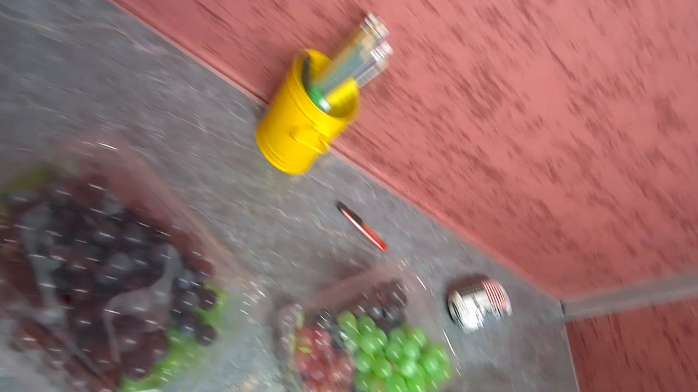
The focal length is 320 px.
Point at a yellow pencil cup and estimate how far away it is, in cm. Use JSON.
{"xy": [295, 134], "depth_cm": 39.3}
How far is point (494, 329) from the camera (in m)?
0.59
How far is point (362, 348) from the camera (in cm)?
33.0
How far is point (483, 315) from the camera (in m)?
0.52
